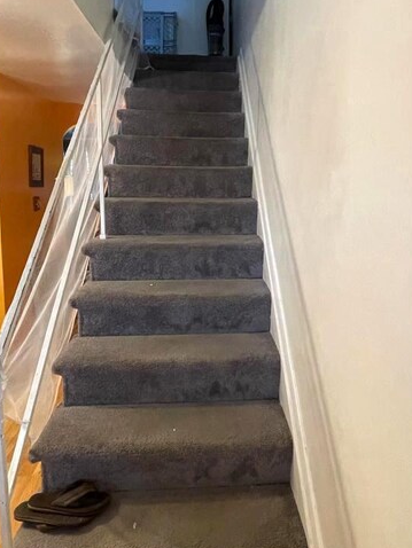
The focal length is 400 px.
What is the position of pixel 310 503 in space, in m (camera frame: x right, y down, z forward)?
(0.33, 0.70, 1.33)

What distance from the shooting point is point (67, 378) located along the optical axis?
1.67 m

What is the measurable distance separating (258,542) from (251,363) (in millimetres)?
570

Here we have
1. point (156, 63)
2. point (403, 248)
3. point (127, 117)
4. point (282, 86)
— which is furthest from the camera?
point (156, 63)

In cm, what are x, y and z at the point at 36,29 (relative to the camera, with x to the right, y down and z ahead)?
(-95, -138, 216)

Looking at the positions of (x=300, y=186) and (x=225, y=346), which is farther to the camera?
(x=225, y=346)

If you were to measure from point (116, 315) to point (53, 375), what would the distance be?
0.34m

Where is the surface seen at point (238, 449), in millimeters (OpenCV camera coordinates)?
(117, 599, 1488)

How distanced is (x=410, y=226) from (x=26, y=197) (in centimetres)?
364

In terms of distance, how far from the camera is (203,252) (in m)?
2.08

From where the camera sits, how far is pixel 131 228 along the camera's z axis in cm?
227

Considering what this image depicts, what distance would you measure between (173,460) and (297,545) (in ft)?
1.51

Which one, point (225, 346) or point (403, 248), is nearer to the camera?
point (403, 248)

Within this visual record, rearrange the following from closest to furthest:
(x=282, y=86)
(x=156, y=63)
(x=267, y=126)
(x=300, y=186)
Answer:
(x=300, y=186) < (x=282, y=86) < (x=267, y=126) < (x=156, y=63)

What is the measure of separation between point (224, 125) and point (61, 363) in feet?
6.28

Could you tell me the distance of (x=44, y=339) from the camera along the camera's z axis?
5.37 feet

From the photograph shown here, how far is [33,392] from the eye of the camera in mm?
1541

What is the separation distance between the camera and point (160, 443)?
149cm

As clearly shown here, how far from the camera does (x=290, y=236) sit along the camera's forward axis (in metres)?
1.56

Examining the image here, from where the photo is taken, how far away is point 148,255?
207cm

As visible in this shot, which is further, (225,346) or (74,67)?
(74,67)

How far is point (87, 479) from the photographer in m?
1.51

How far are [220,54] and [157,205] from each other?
2666mm
